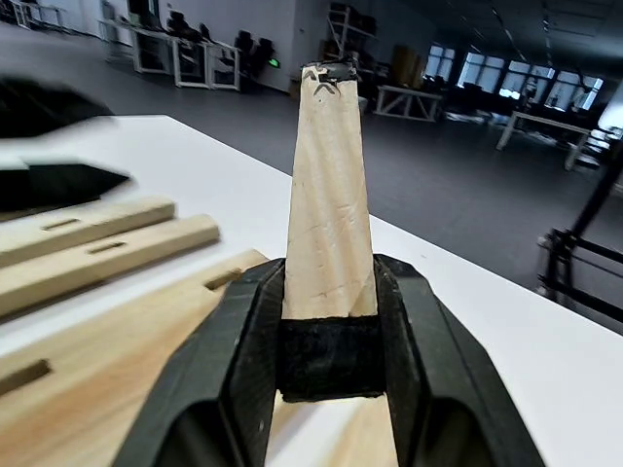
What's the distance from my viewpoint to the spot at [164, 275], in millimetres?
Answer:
294 mm
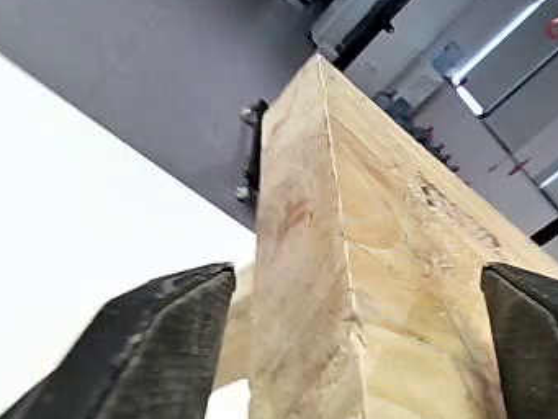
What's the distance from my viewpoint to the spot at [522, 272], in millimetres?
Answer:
86 mm
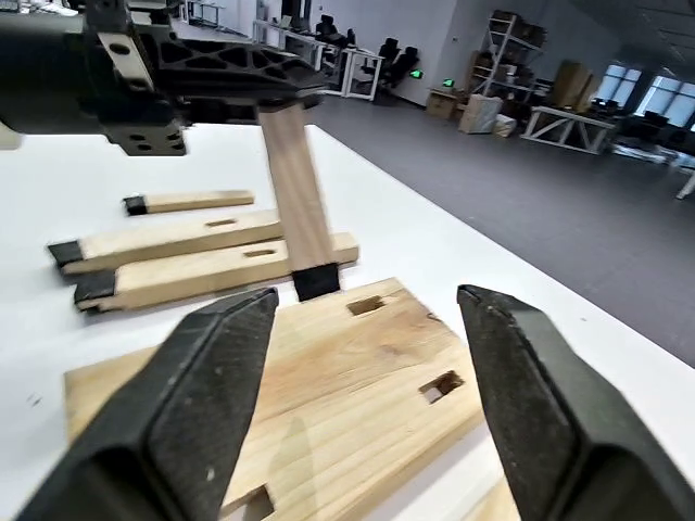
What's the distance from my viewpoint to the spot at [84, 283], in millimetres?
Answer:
247 mm
